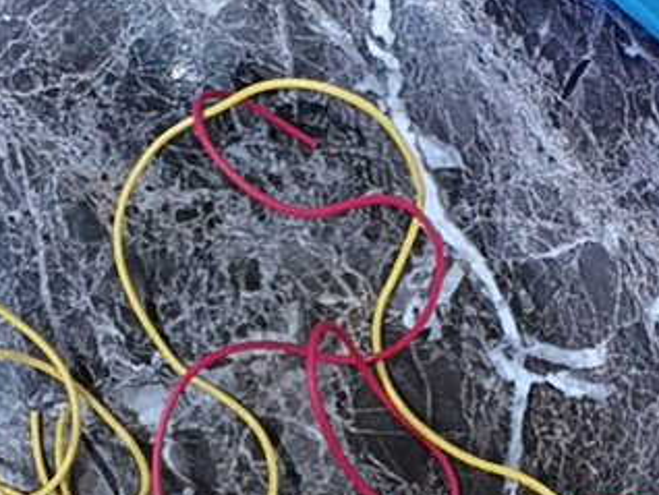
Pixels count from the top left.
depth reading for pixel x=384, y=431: 16 cm.
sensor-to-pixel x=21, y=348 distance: 16 cm.
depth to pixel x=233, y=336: 17 cm.
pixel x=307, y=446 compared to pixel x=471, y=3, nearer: Pixel x=307, y=446.
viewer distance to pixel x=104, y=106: 18 cm.
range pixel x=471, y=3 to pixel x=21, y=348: 15 cm.
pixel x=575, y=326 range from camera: 17 cm.
